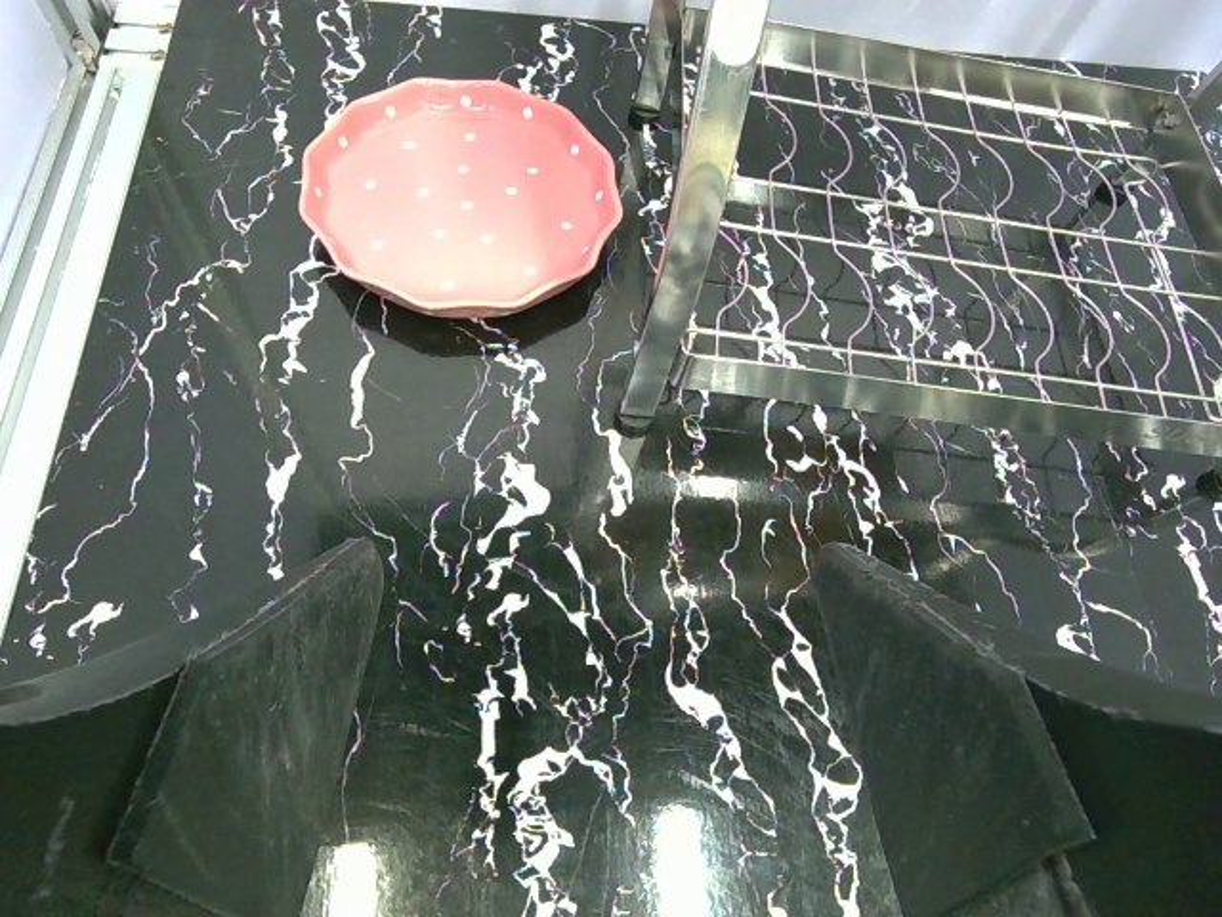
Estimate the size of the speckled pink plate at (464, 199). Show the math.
Actual span: about 19.3 cm
Edge pixels: (302, 193), (619, 203)
Span in pixels = sqrt((619 - 302)^2 + (203 - 193)^2) = 317 px
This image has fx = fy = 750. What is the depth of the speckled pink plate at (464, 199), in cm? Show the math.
Distance from the camera = focal length * actual span / span in pixels = 750 * 19.3 / 317 = 45.7 cm
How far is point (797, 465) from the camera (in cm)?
43.3
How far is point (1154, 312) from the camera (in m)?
0.53
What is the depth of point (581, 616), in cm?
37.6
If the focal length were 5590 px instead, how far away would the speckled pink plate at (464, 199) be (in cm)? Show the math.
Distance from the camera = focal length * actual span / span in pixels = 5590 * 19.3 / 317 = 340.3 cm
